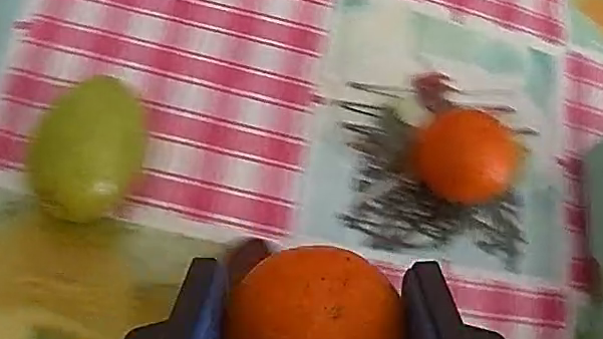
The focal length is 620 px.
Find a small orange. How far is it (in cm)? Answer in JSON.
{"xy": [467, 156], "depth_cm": 22.8}
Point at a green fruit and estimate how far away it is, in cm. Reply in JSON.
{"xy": [87, 151], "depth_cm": 18.8}
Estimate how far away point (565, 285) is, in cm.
24.5
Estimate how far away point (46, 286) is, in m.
0.20
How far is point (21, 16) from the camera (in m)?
0.24
